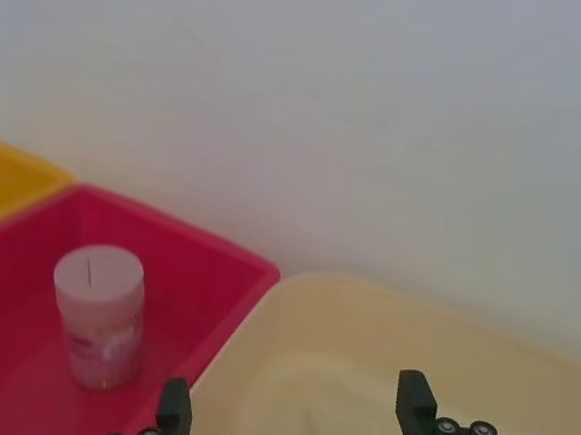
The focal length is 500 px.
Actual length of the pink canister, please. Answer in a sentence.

The length of the pink canister is about 9.3 centimetres.

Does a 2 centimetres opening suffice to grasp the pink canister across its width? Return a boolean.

False

